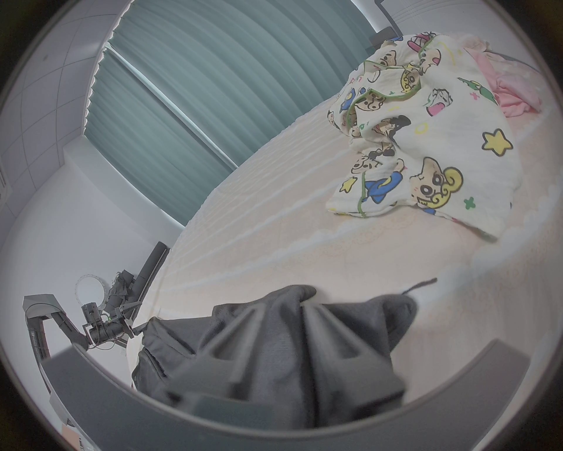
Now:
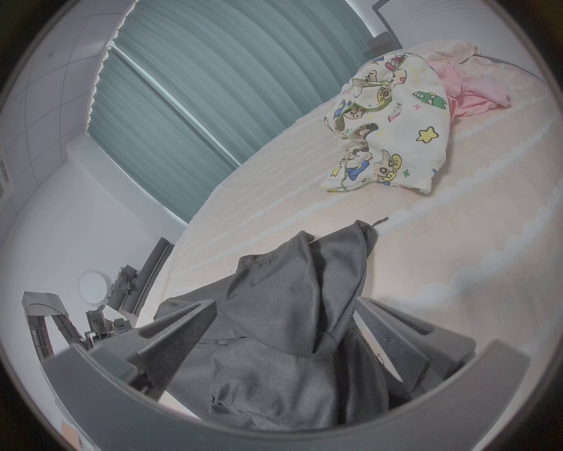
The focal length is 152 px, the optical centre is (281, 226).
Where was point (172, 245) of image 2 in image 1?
[169, 250]
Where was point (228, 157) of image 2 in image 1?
[226, 159]
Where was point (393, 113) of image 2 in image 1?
[429, 103]
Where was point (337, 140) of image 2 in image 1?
[345, 139]
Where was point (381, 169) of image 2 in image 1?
[422, 188]
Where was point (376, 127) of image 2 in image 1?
[406, 121]
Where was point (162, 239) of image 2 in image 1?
[159, 243]
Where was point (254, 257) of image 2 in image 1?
[232, 308]
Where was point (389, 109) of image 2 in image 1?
[420, 98]
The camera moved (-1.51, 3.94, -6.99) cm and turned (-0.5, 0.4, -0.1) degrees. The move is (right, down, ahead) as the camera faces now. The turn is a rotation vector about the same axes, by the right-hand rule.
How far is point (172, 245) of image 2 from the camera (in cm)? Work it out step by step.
Match in image 1: (169, 250)
Lens distortion: too large to triangulate
Depth by eye ≈ 213.1 cm
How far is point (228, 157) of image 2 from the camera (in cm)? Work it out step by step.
Match in image 1: (226, 159)
Lens distortion: small
With the camera's turn undone = (226, 159) rotated by (0.5, -0.4, 0.1) degrees = (225, 157)
Disparity in x = 225 - 228 = -3 px, too small to triangulate
Depth by eye ≈ 153.8 cm
